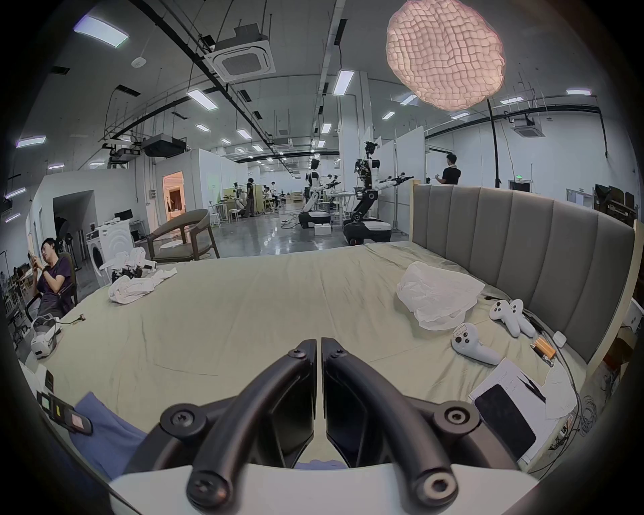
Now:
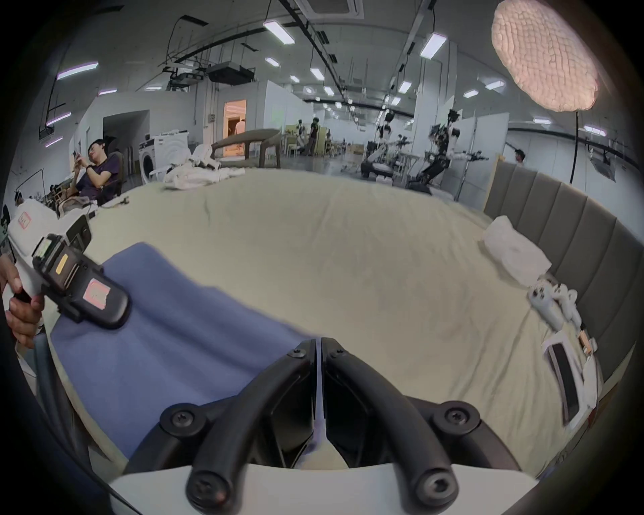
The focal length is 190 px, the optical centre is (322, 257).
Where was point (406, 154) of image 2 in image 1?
[339, 194]
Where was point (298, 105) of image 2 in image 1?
[232, 168]
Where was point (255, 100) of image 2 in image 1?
[190, 170]
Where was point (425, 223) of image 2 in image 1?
[334, 298]
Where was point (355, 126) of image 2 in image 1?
[290, 175]
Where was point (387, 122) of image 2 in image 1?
[314, 169]
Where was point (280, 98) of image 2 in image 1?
[213, 165]
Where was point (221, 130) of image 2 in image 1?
[163, 206]
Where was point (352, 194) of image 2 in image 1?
[266, 282]
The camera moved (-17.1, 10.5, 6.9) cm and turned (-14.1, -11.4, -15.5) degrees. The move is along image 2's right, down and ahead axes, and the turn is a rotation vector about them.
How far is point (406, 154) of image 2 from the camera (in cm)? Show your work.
Same point in image 1: (339, 194)
Lens distortion: too large to triangulate
Depth by eye ≈ 312.2 cm
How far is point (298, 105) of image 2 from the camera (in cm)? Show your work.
Same point in image 1: (232, 168)
Lens distortion: too large to triangulate
Depth by eye ≈ 578.7 cm
